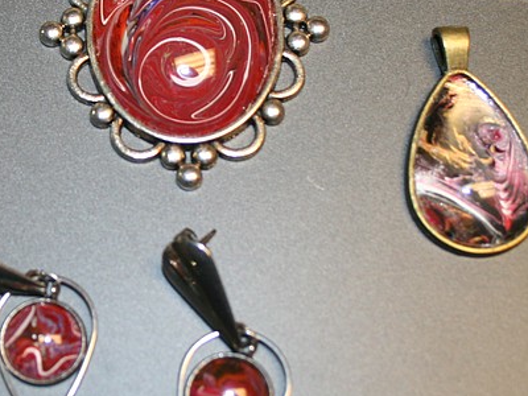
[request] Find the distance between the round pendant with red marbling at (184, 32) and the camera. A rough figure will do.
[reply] 10in
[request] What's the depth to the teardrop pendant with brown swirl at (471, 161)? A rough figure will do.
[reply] 9in
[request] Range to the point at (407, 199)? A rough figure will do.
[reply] 10in
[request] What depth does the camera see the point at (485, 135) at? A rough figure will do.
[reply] 9in
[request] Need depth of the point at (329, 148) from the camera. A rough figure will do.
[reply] 10in
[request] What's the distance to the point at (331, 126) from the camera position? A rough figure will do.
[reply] 10in
